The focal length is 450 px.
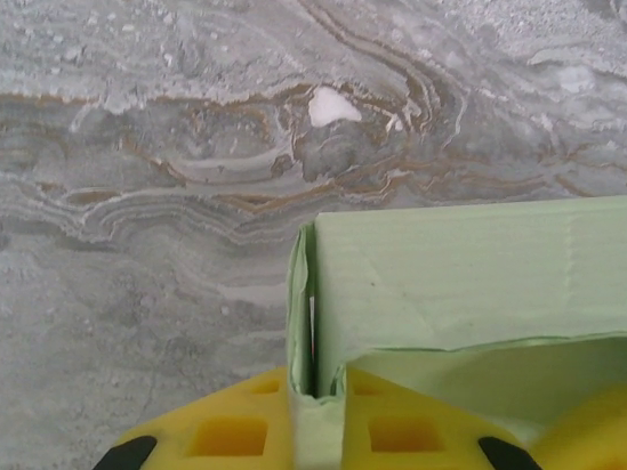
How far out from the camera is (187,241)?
0.487 ft

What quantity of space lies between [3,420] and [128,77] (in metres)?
0.116

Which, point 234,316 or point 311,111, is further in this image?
point 311,111

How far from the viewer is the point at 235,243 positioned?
0.152 meters

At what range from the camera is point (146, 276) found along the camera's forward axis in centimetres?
14.2

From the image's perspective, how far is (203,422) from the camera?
6.8 centimetres

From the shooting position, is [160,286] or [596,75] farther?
[596,75]

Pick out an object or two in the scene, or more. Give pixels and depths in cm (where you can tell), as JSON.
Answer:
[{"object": "small white chip", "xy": [331, 106], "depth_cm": 17.8}, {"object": "paper box", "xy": [488, 275]}]

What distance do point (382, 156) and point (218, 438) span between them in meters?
0.131

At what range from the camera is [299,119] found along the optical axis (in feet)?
0.567

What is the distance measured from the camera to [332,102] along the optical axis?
179 millimetres

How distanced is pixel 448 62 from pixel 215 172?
120 millimetres

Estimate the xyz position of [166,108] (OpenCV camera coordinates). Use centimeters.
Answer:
(-5.3, -4.6, 16.0)

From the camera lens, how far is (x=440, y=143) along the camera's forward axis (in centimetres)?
18.7

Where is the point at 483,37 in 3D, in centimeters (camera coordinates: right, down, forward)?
(8.2, -9.5, 21.3)

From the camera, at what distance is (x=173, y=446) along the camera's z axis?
0.061 meters

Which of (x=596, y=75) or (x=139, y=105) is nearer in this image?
(x=139, y=105)
